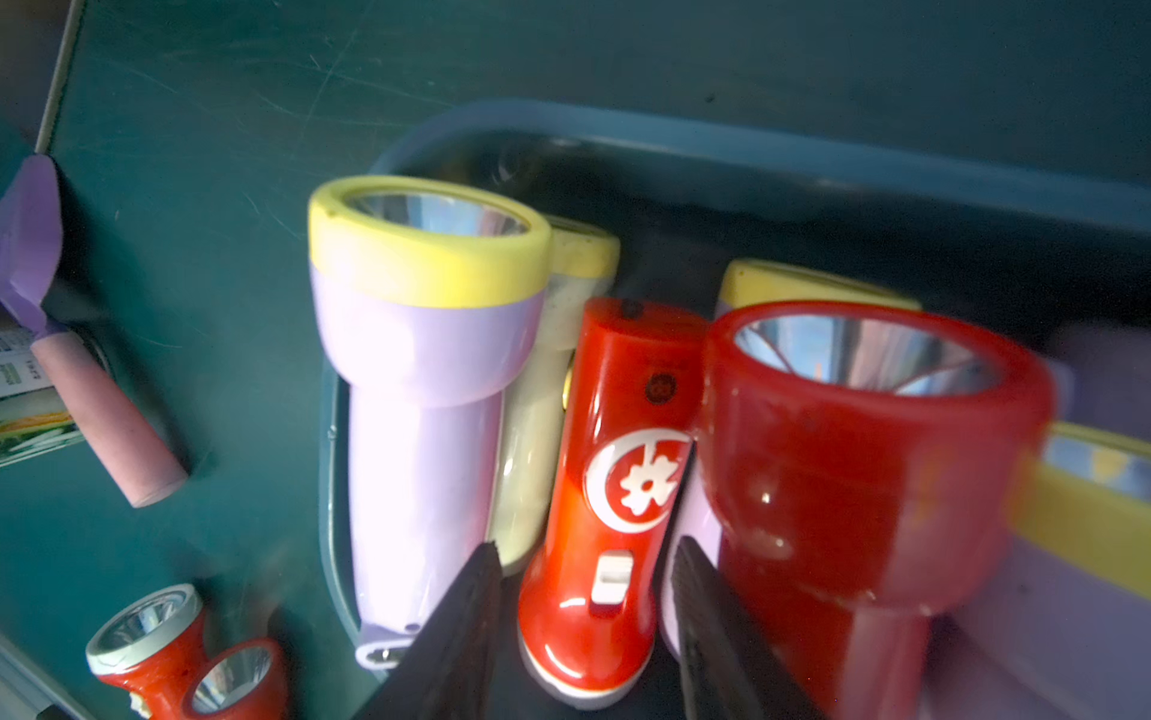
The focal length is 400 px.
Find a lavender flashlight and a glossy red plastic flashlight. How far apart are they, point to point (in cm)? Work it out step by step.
Lavender flashlight: at (429, 256), depth ≈ 7.2 cm
Glossy red plastic flashlight: at (589, 613), depth ≈ 11.0 cm
Gap in the image plane ≈ 8.8 cm
Depth gap = 11.0 − 7.2 = 3.8 cm
Straight-line distance = √(gap in the image plane² + depth gap²) = √(8.8² + 3.8²) = 9.6 cm
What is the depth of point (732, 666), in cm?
6.2
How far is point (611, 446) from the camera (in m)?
0.097
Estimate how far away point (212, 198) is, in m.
0.202
